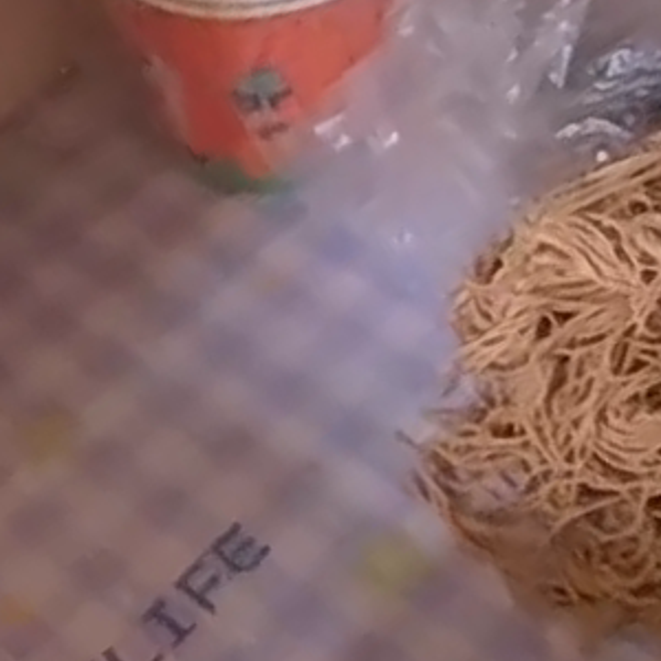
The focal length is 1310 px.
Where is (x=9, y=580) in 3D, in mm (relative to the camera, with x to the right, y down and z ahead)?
(-145, 113, 593)

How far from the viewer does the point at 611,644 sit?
55.4 cm

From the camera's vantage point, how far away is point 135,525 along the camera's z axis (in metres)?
0.607

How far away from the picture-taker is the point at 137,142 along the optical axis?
761 mm

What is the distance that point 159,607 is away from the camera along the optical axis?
58.2 centimetres

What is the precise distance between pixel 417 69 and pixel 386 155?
0.042 meters

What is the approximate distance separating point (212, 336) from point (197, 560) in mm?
122

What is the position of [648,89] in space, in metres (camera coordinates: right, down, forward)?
(0.165, -0.125, 0.681)

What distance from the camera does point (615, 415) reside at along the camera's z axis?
1.890 ft

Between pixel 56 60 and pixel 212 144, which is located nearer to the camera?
pixel 212 144

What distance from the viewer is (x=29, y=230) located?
2.376 ft

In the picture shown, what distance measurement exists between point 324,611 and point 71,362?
0.610ft

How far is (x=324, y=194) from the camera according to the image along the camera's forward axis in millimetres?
684

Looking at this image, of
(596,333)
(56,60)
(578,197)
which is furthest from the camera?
(56,60)

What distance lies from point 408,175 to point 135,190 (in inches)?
7.06

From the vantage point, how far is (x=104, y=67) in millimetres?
772

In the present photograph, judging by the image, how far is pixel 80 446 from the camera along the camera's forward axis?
63.3cm

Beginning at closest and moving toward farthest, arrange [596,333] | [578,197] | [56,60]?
[596,333]
[578,197]
[56,60]

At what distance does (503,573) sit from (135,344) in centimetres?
21.9

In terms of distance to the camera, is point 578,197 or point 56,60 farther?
point 56,60

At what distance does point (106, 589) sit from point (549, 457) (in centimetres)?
20.9

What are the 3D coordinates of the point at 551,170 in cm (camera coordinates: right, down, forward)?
(11.4, -8.2, 67.9)
